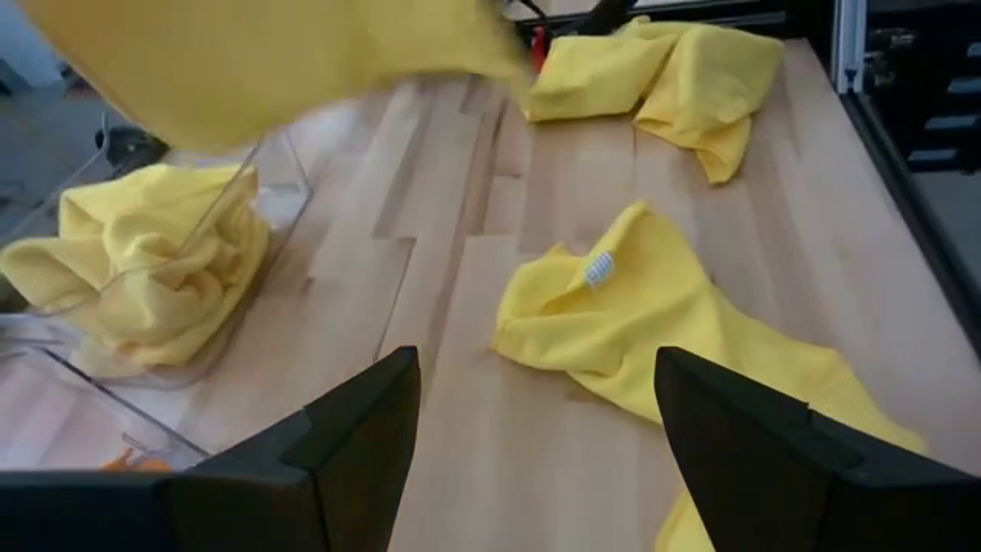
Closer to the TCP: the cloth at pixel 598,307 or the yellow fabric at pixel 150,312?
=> the cloth
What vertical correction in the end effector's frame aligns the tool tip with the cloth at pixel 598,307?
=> down: 2.6 inches
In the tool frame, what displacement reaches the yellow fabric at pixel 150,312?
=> left: 9.6 inches, down: 3.1 inches, forward: 8.2 inches
